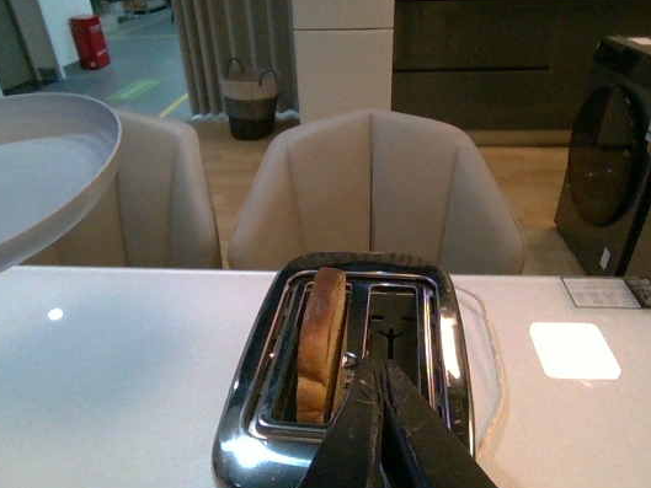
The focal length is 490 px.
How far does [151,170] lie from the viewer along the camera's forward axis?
919 mm

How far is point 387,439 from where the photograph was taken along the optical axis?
0.082 metres

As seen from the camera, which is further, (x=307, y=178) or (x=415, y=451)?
(x=307, y=178)

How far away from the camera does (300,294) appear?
1.278 ft

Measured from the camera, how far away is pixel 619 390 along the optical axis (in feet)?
1.739

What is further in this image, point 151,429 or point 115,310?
point 115,310

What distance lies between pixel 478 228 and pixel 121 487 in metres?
0.638

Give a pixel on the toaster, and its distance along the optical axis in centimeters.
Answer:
[271, 464], 25.5 centimeters

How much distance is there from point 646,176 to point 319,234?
4.242ft

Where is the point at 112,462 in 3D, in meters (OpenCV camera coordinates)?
(-0.210, 0.216, 0.475)

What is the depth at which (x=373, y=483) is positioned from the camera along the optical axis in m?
0.066

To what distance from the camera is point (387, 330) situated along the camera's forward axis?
411 mm

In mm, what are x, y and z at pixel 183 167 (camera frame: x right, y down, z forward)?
(-252, -135, 886)

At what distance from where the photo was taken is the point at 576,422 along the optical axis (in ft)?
1.626

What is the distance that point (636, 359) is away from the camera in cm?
57.0

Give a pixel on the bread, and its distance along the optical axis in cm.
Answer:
(319, 341), 29.1 cm

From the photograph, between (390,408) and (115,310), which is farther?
(115,310)

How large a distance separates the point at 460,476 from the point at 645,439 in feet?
1.765

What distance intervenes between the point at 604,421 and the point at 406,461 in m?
0.530
